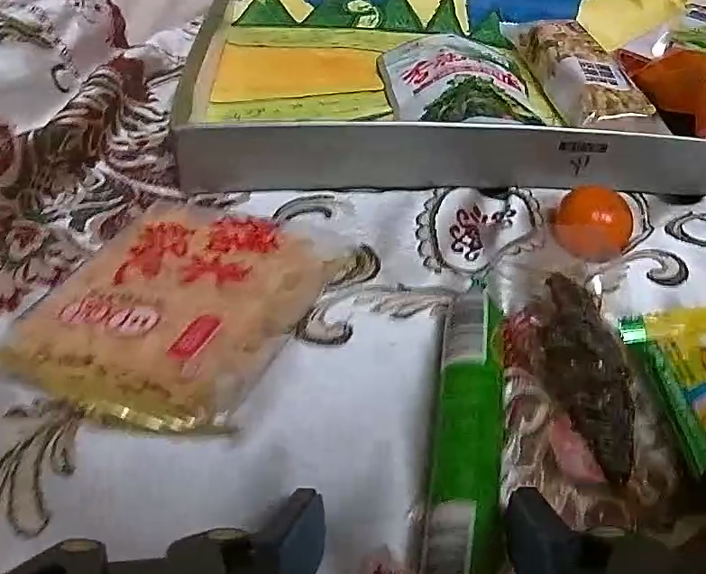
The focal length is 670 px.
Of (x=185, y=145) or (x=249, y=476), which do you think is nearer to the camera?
(x=249, y=476)

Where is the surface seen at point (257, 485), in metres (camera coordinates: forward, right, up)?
(0.162, -0.025, -0.049)

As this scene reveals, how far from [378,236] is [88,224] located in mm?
122

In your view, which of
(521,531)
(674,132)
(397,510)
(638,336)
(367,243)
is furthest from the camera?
(674,132)

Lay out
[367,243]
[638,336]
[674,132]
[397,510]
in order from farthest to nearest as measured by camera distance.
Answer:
[674,132]
[367,243]
[638,336]
[397,510]

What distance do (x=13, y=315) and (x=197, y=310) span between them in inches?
3.12

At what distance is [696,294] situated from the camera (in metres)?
0.23

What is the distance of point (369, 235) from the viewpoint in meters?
0.28

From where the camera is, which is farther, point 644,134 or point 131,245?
point 644,134

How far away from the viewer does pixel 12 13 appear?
1.134ft

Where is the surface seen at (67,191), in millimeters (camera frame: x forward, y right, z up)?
(281, -129, 44)

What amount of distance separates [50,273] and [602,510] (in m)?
0.21

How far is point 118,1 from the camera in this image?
443 mm

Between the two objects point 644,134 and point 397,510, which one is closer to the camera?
point 397,510

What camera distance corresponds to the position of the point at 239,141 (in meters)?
0.29

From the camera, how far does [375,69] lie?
40.2cm

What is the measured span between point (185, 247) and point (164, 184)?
8.9 centimetres

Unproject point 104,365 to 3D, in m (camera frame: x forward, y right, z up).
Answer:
(0.170, -0.067, -0.020)

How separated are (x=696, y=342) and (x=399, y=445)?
0.11 m

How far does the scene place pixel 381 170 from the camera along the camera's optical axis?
0.979 ft

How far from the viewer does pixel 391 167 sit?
11.73 inches

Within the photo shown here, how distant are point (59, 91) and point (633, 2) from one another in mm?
425

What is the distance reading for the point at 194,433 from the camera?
170 mm
